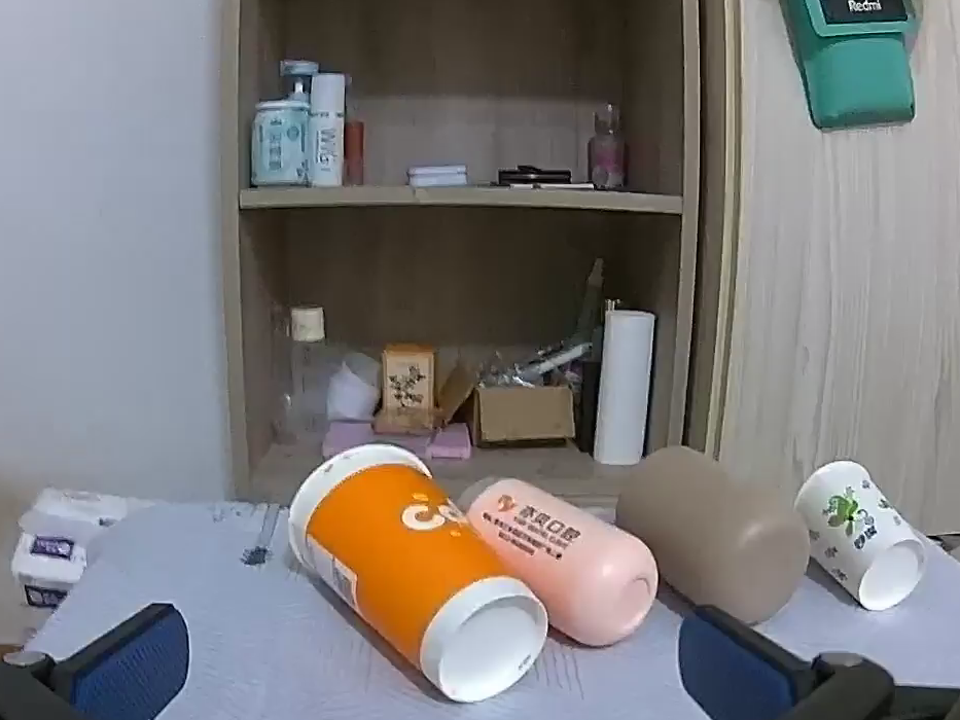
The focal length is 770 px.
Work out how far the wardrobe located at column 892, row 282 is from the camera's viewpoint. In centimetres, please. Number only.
68.8

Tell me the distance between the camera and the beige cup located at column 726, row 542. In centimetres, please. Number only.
36.6

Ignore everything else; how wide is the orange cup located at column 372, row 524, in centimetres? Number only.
6.7

